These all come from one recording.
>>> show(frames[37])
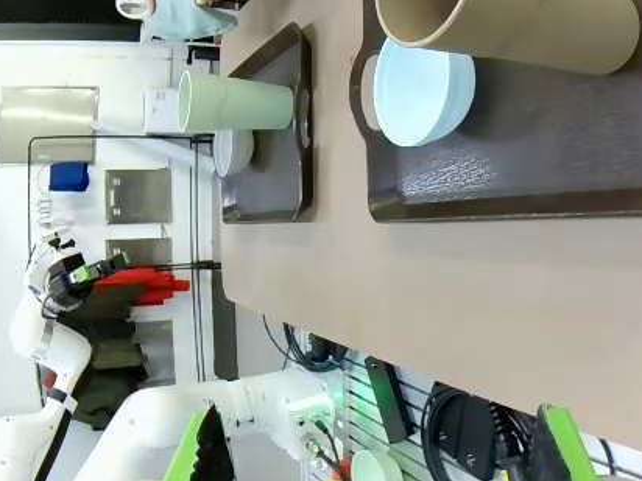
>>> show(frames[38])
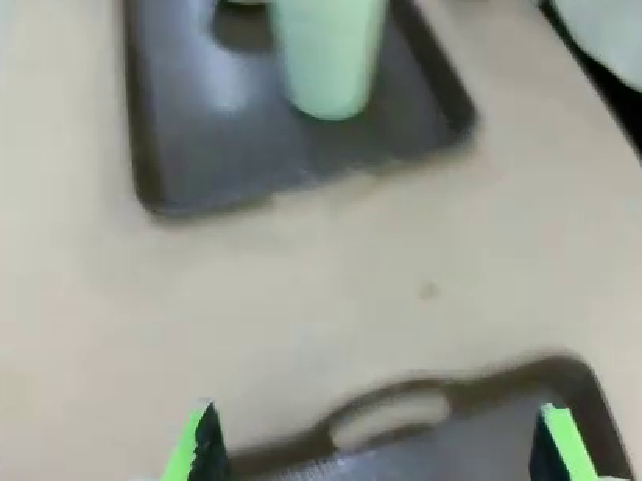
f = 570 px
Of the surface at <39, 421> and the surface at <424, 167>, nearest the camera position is the surface at <39, 421>.
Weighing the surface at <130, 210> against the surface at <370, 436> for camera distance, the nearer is the surface at <370, 436>.
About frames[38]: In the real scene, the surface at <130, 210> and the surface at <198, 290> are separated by 9 cm, point to point.
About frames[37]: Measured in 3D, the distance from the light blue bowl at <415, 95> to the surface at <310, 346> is 69 cm.
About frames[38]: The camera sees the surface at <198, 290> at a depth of 41 cm.
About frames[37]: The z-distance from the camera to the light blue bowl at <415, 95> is 46 cm.
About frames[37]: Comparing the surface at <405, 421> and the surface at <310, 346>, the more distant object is the surface at <310, 346>.
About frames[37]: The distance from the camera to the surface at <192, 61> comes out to 399 cm.
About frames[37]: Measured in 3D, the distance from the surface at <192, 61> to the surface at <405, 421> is 370 cm.
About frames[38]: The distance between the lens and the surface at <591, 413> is 34 cm.
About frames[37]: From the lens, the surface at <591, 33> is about 29 cm away.
